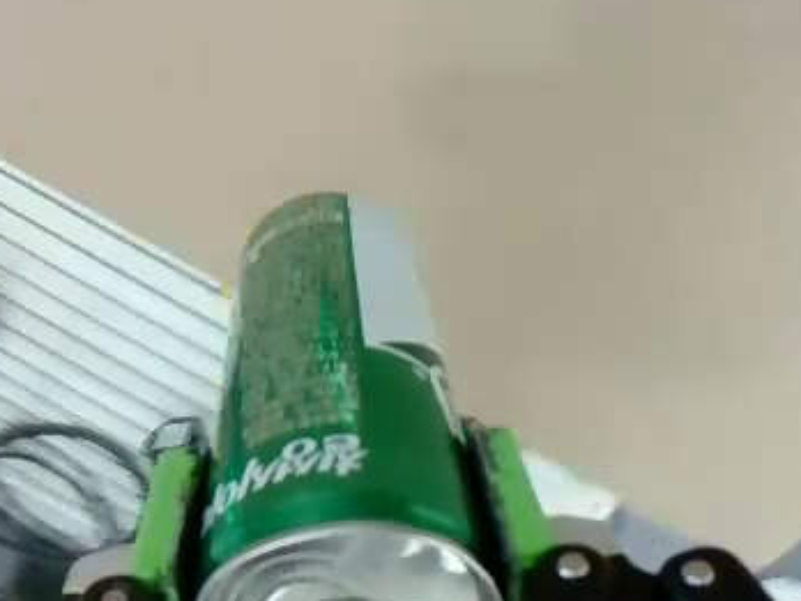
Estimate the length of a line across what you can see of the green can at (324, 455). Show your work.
Physical size ≈ 4.2 cm
Endpoints: (214, 443), (463, 472)
Size in the image = √((463 − 214)² + (472 − 443)²) = 251 px
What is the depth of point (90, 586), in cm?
10.7
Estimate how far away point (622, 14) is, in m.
0.39
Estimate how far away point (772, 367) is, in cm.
46.9
